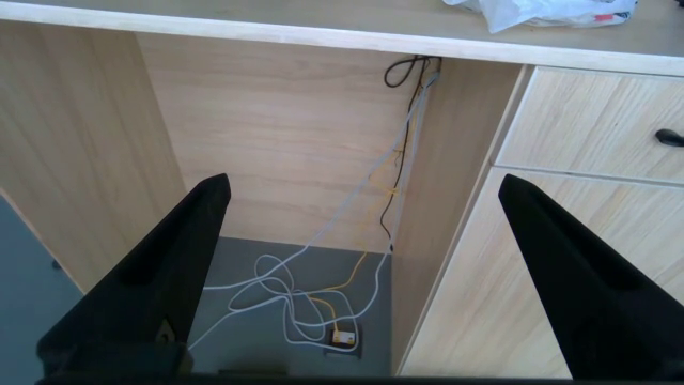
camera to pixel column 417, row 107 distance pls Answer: From the lens, pixel column 417, row 107 is about 90.3 cm away.
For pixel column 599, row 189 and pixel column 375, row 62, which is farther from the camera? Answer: Out of pixel column 599, row 189 and pixel column 375, row 62, the one further from the camera is pixel column 375, row 62.
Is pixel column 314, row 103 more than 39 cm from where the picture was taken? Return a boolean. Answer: true
